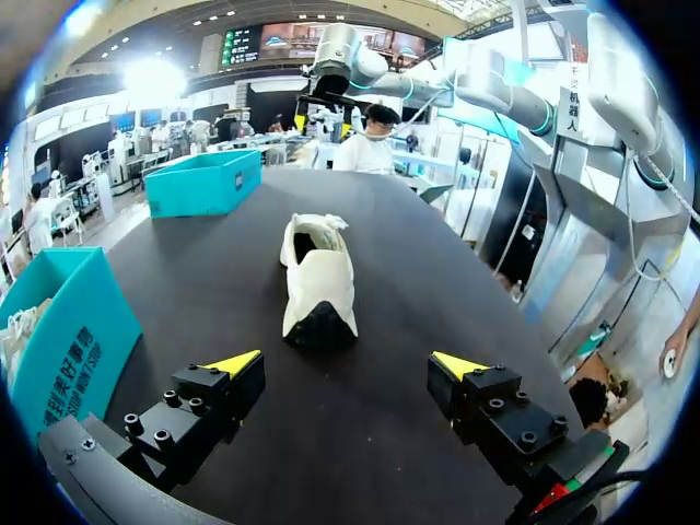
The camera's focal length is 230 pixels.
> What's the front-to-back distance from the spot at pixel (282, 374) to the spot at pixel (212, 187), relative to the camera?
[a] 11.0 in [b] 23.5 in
[a] 11.0 in
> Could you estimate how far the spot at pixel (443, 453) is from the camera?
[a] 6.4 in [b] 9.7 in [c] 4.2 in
[a] 6.4 in
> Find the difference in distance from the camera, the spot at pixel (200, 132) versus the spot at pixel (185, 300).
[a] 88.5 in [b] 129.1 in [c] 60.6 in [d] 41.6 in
[b] 129.1 in
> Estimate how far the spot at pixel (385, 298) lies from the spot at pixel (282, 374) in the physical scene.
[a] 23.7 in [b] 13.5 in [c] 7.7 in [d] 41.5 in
[c] 7.7 in
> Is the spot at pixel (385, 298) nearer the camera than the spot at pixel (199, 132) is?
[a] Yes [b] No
[a] Yes
